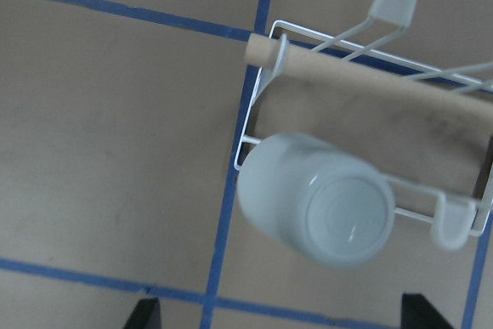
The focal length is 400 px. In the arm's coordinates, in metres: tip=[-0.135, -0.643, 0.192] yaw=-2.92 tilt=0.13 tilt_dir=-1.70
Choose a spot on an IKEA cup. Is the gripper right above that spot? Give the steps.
IKEA cup: at (319, 200)
Spot straight below the gripper: (254, 230)
Offset right in the picture ≈ 0.024 m
Offset up in the picture ≈ 0.040 m
Picture right, in the arm's axes = (cos(yaw), sin(yaw)) = (cos(-2.92), sin(-2.92)) = (-0.976, -0.220)
Picture up, in the arm's axes = (-sin(yaw), cos(yaw)) = (0.220, -0.976)
Move = offset right * picture right + offset up * picture up = 0.024 * (-0.976, -0.220) + 0.040 * (0.220, -0.976) = (-0.015, -0.044) m
Goal = tip + move = (-0.135, -0.643) + (-0.015, -0.044) = (-0.150, -0.687) m
Distance to move = sqrt((-0.015)^2 + (-0.044)^2) = 0.046 m
Lined up (within 0.02 m)? 0.046 >= 0.02, so no
